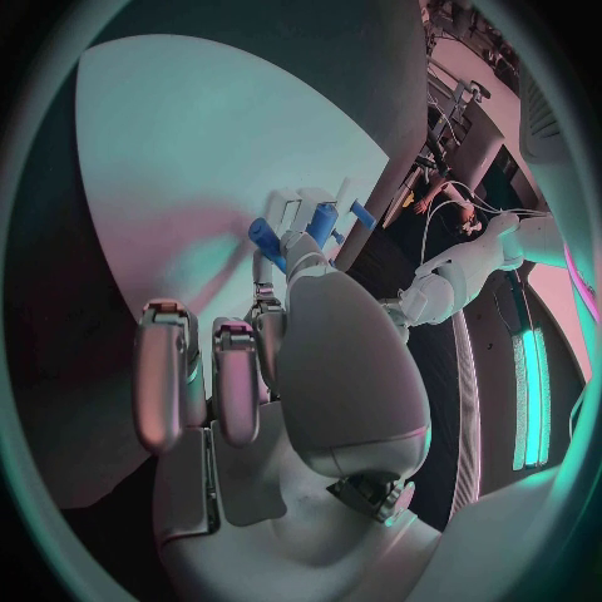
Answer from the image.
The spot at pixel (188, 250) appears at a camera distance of 86mm.
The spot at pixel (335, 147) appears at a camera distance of 126mm.
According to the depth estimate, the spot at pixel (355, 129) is 128mm from the camera.
